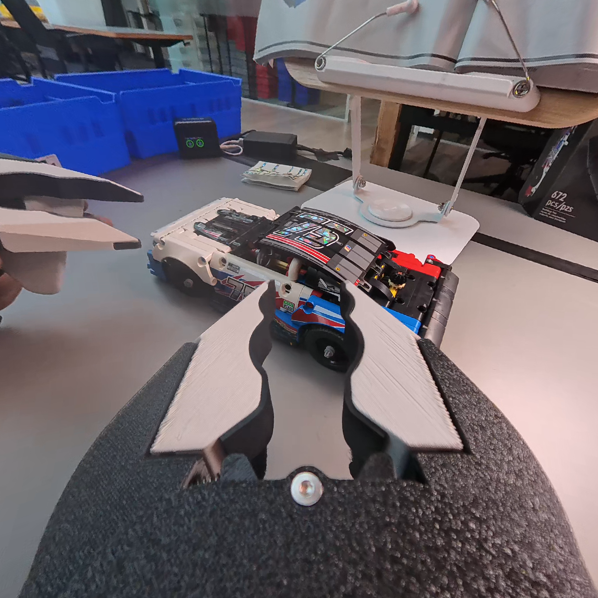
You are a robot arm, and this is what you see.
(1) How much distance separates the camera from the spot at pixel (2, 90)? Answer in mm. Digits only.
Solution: 499
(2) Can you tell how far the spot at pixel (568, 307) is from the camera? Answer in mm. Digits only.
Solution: 275
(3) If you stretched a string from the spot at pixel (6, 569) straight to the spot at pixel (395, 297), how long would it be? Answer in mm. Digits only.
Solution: 261
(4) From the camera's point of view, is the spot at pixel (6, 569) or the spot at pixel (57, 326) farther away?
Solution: spot at pixel (57, 326)
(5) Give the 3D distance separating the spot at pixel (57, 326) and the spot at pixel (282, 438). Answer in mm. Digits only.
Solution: 218
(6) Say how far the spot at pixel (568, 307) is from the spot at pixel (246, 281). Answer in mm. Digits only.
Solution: 327
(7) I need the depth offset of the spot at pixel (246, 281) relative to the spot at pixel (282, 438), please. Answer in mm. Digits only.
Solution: 50
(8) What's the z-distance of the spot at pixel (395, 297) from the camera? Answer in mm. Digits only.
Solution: 204
